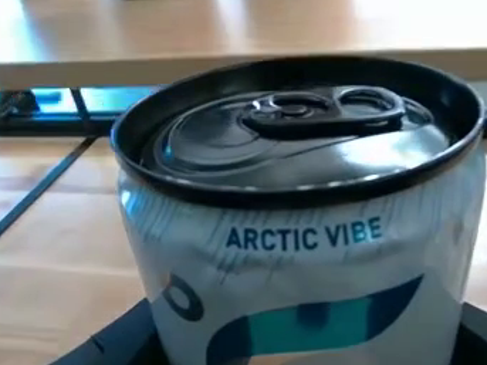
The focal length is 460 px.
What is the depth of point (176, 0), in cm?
25.1
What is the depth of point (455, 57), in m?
0.15
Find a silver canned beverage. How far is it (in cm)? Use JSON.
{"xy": [334, 253], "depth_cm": 5.7}
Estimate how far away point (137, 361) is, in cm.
6.9
